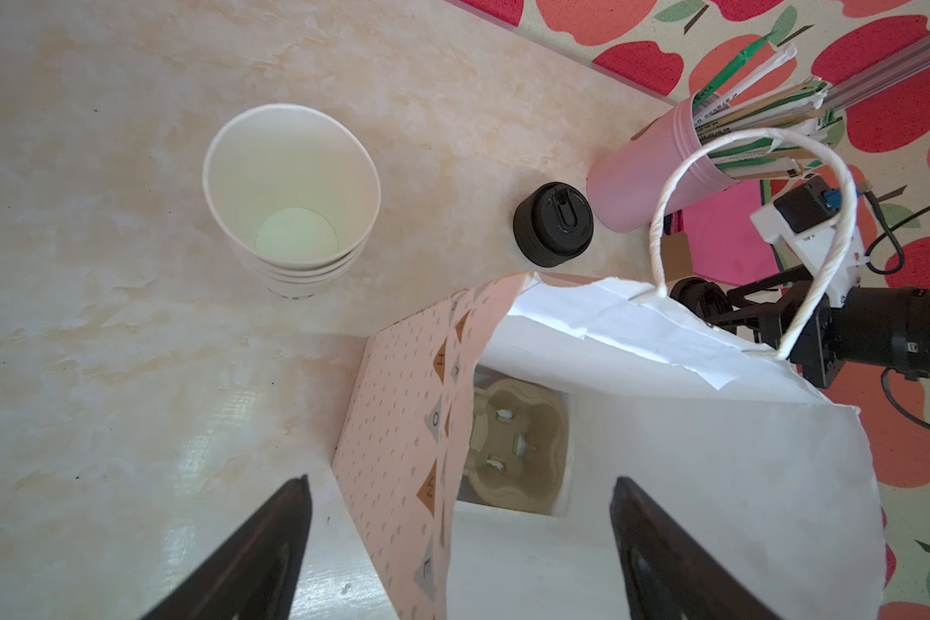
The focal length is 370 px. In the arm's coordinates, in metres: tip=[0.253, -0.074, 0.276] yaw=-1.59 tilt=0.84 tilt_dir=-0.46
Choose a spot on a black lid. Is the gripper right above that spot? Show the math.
Black lid: pixel (553, 213)
Spot straight below the gripper: (334, 423)
Offset right in the picture ≈ 0.206 m
Offset up in the picture ≈ 0.202 m
Picture right, in the arm's axes = (cos(yaw), sin(yaw)) = (cos(-1.59), sin(-1.59)) = (-0.019, -1.000)
Picture up, in the arm's axes = (-sin(yaw), cos(yaw)) = (1.000, -0.019)
Move = offset right × picture right + offset up × picture up = 0.206 × (-0.019, -1.000) + 0.202 × (1.000, -0.019) = (0.198, -0.210) m
Target = tip + move = (0.253, -0.074) + (0.198, -0.210) = (0.451, -0.284) m
Distance to move = √(0.198² + (-0.210)²) = 0.289 m
Lined up (within 0.02 m)? 0.289 ≥ 0.02, so no
